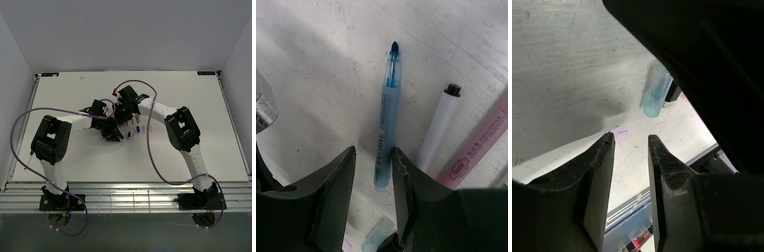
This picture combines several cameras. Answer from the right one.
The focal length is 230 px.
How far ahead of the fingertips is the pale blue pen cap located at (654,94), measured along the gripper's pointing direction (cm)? 2.6 centimetres
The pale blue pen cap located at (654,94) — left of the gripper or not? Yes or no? no
